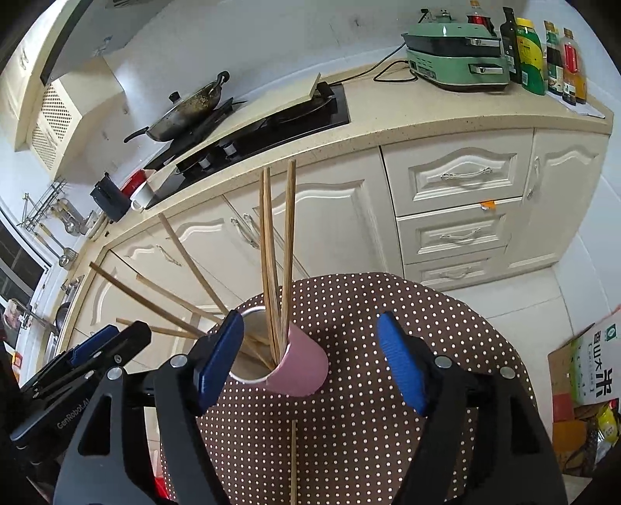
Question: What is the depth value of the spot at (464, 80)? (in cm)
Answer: roughly 36.7 centimeters

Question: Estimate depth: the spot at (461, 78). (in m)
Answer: roughly 0.365 meters

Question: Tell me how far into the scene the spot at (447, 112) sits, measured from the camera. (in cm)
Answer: roughly 36.6 centimeters

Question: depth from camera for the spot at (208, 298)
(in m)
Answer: roughly 1.115 meters

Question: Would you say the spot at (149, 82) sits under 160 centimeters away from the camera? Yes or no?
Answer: yes

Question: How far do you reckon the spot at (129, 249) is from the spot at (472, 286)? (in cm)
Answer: roughly 149.8 centimeters

